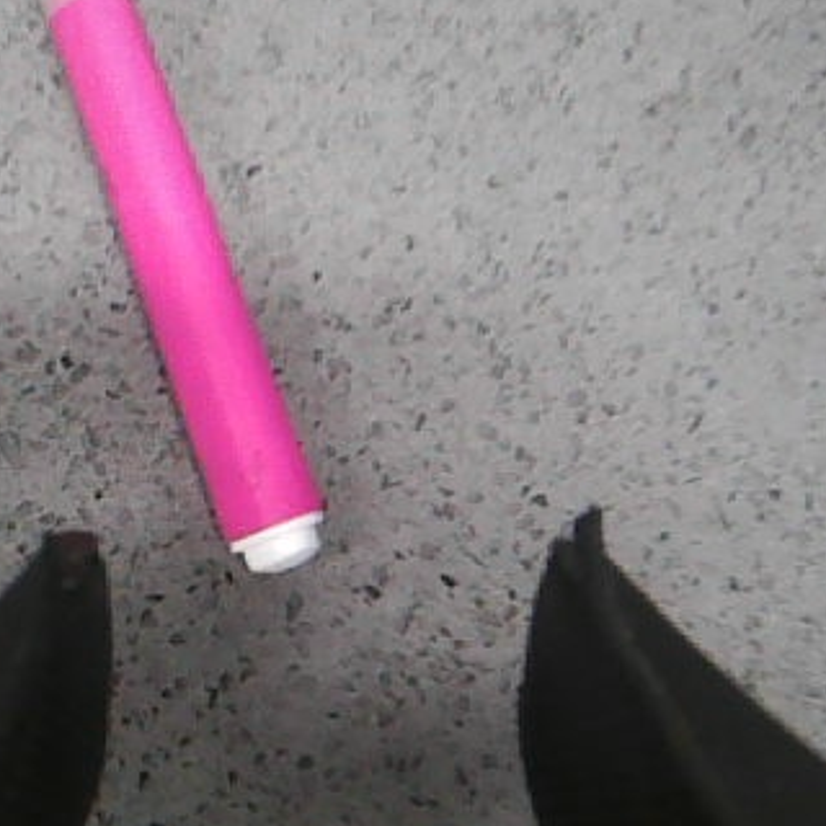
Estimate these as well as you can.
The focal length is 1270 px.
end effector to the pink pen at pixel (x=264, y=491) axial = 7.2 cm
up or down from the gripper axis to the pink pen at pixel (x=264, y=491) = down
